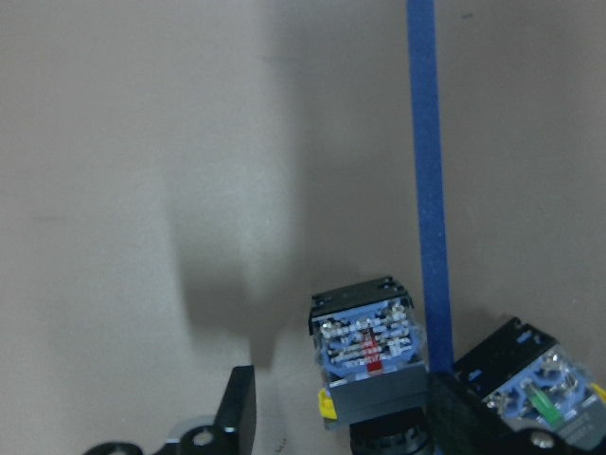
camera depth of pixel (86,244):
168 mm
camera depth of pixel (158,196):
167 mm
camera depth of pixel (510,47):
161 mm
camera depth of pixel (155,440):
177 mm
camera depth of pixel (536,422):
145 mm
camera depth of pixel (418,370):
144 mm
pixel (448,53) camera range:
161 mm
